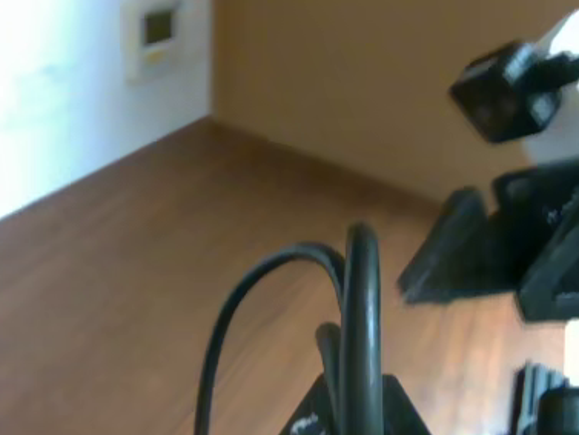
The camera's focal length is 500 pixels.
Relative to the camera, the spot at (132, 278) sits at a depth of 0.70 m.
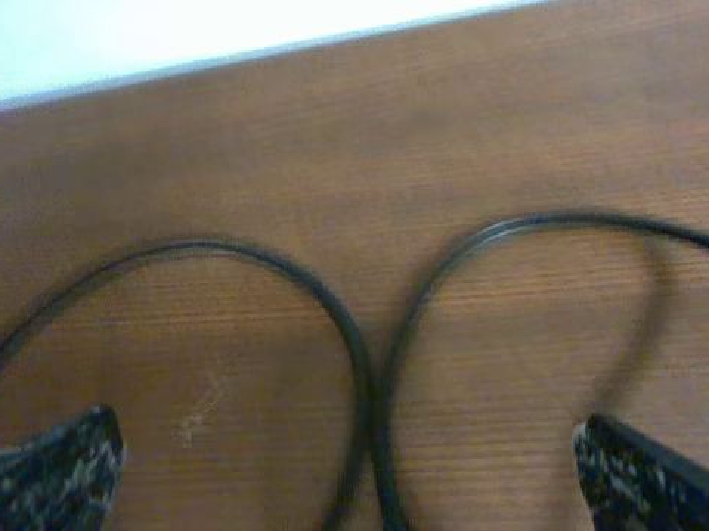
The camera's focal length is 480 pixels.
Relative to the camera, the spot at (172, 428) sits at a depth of 0.17 m.
